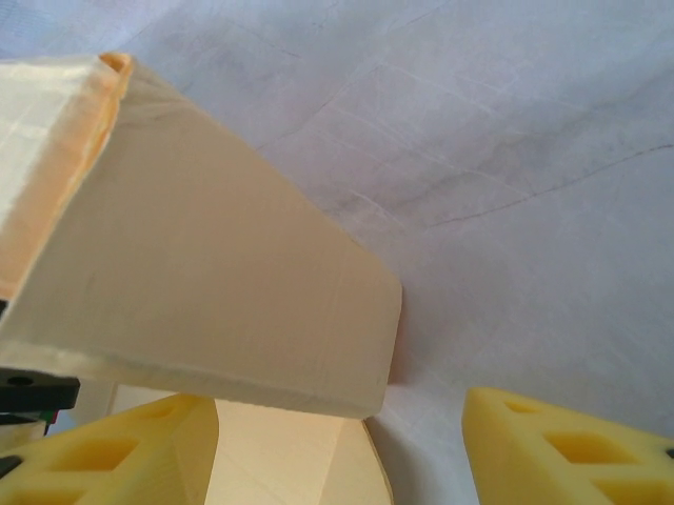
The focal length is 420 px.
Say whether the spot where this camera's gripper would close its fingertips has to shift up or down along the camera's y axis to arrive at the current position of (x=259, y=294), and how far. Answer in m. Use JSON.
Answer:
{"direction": "up", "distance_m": 0.028}

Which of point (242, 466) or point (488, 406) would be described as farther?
point (242, 466)

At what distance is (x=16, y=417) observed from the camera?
134 mm

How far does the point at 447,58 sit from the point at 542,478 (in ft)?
0.41

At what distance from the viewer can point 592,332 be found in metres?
0.10

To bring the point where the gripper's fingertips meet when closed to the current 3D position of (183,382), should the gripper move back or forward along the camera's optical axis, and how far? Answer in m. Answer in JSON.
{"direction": "back", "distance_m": 0.027}

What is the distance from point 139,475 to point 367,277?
6.7cm

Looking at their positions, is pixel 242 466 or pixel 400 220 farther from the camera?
pixel 242 466

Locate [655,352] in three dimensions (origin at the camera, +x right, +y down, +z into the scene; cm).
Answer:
(7.4, 2.3, 9.4)

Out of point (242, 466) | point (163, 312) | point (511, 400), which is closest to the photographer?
point (163, 312)

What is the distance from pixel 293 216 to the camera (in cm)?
8.2

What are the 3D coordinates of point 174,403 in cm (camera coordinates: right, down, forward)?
(-3.2, 3.0, 8.2)

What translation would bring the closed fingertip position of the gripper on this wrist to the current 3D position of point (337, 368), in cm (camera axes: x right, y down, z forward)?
(0.0, -0.7, 0.7)

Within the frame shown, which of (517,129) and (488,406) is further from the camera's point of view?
(517,129)

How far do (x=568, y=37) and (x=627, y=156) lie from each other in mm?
39

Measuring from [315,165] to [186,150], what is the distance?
103mm

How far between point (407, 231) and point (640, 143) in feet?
0.21

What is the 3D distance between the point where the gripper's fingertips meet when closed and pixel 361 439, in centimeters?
4.9

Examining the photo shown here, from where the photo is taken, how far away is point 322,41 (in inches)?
6.73

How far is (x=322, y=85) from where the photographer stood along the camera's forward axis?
167 millimetres

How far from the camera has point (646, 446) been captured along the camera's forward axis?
6.4 centimetres

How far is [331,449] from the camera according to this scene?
5.51 inches

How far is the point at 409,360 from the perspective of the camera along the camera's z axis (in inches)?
5.07

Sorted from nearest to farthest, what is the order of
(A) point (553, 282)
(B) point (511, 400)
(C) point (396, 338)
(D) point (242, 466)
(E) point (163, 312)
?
(E) point (163, 312)
(B) point (511, 400)
(A) point (553, 282)
(C) point (396, 338)
(D) point (242, 466)

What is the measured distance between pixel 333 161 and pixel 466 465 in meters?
0.11

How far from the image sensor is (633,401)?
0.10 m

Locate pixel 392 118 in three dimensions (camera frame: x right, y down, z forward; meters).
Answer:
(0.021, -0.048, 0.146)
